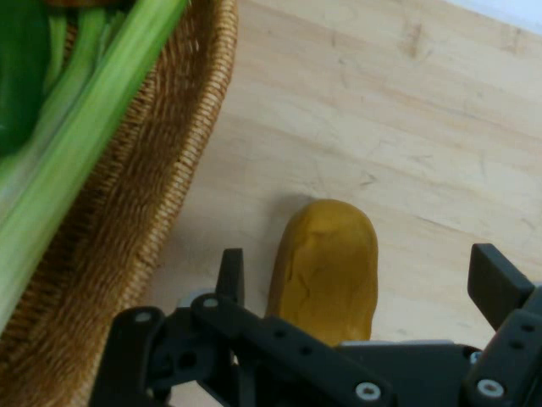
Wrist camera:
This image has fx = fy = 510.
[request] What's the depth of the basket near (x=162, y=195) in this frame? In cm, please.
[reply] 22.6
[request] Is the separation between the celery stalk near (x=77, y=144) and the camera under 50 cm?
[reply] yes
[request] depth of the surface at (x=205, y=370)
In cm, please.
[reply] 13.0
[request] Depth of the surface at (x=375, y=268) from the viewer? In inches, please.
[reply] 10.0
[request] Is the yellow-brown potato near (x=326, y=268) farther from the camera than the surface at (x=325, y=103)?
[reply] no
